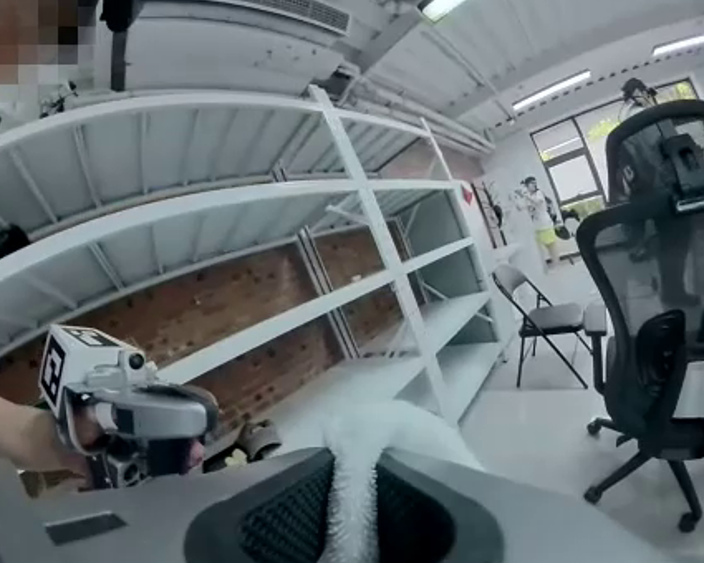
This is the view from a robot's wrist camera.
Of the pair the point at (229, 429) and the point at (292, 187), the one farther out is the point at (229, 429).
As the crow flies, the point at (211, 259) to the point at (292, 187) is 0.6 m.
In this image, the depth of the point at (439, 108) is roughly 3.1 m.
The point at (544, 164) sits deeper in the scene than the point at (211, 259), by 2.6 m.
